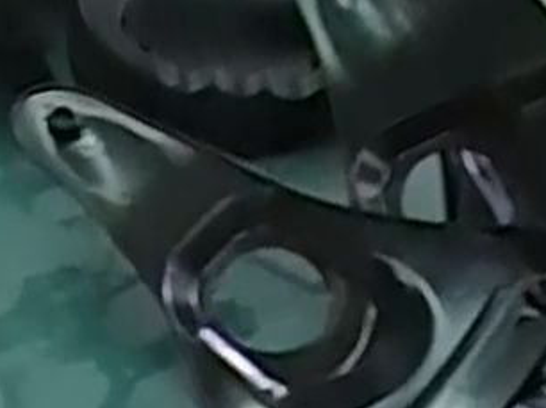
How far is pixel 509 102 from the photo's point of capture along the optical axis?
0.413 meters

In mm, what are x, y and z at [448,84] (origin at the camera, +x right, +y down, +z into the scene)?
(54, -36, 419)

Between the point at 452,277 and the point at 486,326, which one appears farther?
the point at 452,277

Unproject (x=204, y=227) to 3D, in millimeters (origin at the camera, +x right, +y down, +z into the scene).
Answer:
(-20, 7, 392)

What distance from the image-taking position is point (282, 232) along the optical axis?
399 millimetres

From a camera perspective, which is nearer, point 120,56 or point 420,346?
point 420,346

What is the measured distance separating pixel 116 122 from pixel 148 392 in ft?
0.262

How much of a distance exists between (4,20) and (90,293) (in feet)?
0.441

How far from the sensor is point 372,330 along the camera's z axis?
379mm

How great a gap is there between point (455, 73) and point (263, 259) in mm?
84

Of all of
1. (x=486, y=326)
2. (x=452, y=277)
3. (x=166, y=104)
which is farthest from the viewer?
(x=166, y=104)

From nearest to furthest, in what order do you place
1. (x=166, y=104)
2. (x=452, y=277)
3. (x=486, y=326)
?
(x=486, y=326), (x=452, y=277), (x=166, y=104)

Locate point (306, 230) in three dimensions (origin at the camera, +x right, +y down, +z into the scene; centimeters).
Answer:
(1.0, 0.8, 39.9)

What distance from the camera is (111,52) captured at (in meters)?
0.446

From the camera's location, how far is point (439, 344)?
0.366 meters

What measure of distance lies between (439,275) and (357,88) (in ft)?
0.242

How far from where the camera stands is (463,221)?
0.409 meters

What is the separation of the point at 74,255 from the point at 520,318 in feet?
0.460

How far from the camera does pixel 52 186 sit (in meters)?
0.439

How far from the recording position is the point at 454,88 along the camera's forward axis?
1.369 feet

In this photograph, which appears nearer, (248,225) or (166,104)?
(248,225)

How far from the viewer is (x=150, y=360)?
0.393 metres
